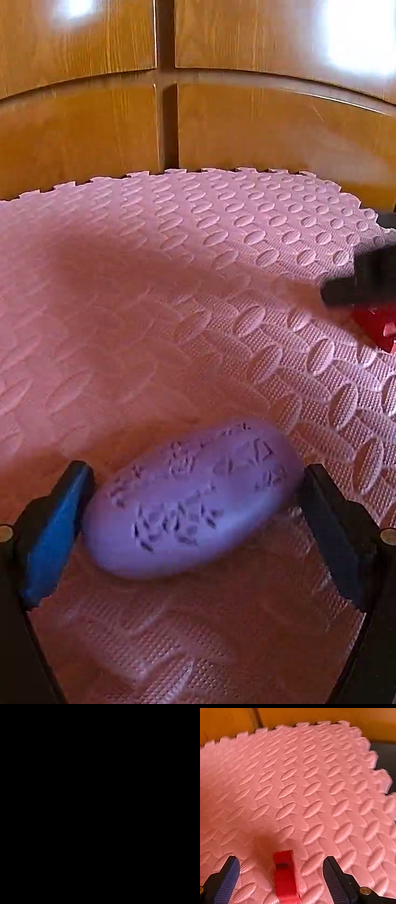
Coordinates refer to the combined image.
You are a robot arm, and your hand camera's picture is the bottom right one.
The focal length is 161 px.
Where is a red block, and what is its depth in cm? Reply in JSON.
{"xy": [285, 876], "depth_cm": 11.2}
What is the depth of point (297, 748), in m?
0.249
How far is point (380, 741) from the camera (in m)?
0.310
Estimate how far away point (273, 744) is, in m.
0.271
